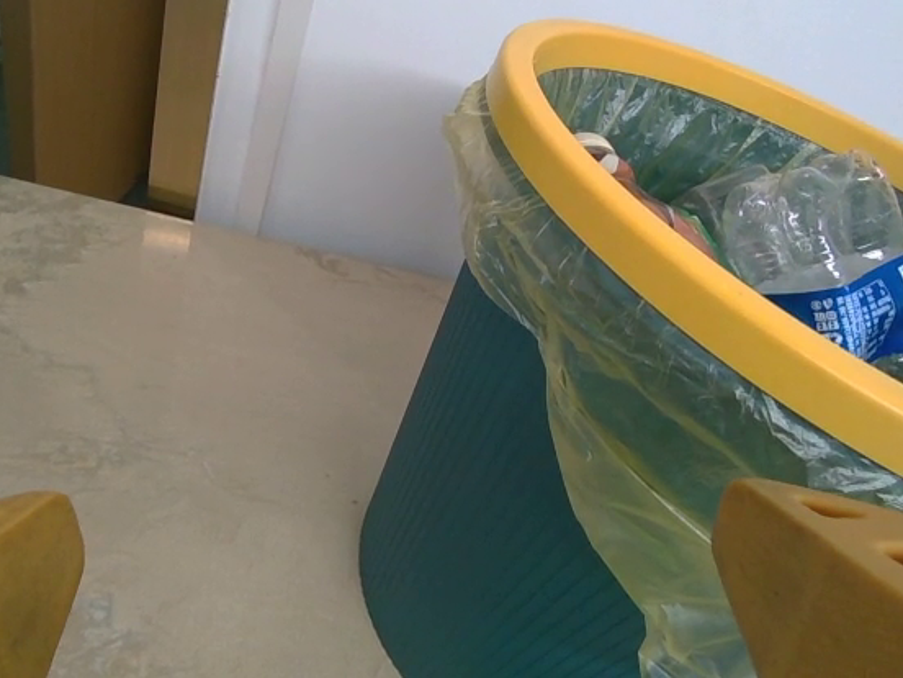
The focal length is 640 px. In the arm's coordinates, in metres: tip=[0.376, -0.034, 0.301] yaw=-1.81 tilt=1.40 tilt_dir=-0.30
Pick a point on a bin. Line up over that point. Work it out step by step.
Bin: at (591, 326)
Spot straight below the gripper: below the image
Gap right in the image: about 0.055 m
Gap up in the image: about 0.069 m
Image right, in the arm's axes = (cos(yaw), sin(yaw)) = (cos(-1.81), sin(-1.81)) = (-0.237, -0.972)
Image up, in the arm's axes = (-sin(yaw), cos(yaw)) = (0.972, -0.237)
Move = gap right * image right + gap up * image up = 0.055 * (-0.237, -0.972) + 0.069 * (0.972, -0.237) = (0.054, -0.070) m
Goal = tip + move = (0.376, -0.034) + (0.054, -0.070) = (0.430, -0.104) m
Distance to move = sqrt(0.054^2 + (-0.070)^2) = 0.088 m
Lined up before moving (within 0.02 m)? 0.088 >= 0.02, so no
